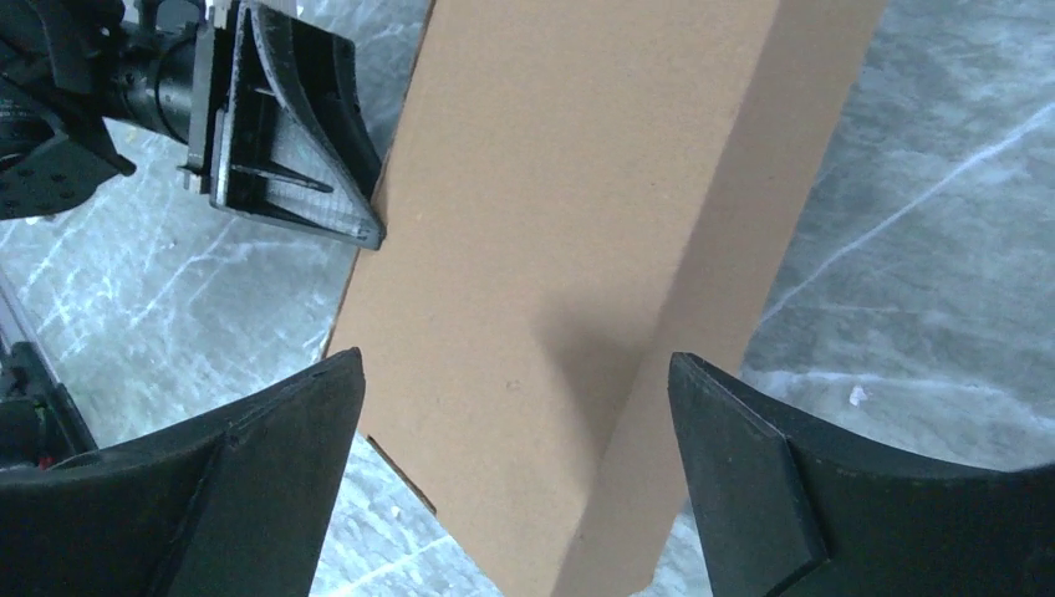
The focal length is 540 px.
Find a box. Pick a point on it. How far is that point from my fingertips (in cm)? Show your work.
Where the fingertips would meet: at (516, 363), depth ≈ 14.9 cm
Box: at (617, 124), depth ≈ 18.5 cm
Forward = object depth − fingertip depth = 18.5 − 14.9 = 3.6 cm
Right of the fingertips ≈ 3.3 cm
Down from the fingertips ≈ -7.7 cm
Distance = √(forward² + right² + down²) = √(3.6² + 3.3² + (-7.7)²) = 9.1 cm
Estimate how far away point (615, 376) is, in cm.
17.4
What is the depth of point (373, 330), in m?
0.266
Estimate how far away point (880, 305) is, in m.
0.226
